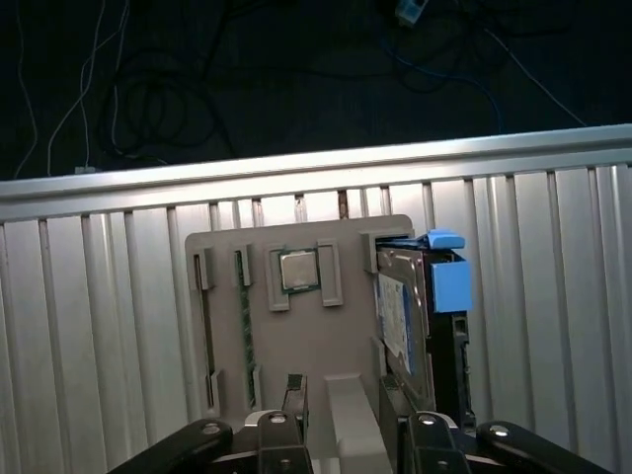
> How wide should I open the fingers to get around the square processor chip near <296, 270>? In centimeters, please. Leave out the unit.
3.3
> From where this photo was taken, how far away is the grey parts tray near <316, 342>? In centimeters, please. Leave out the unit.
35.5
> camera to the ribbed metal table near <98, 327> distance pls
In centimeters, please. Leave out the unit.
36.1
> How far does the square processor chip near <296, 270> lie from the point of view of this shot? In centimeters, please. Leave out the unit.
34.6
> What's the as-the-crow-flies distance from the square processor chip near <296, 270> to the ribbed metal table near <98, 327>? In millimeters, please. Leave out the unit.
194
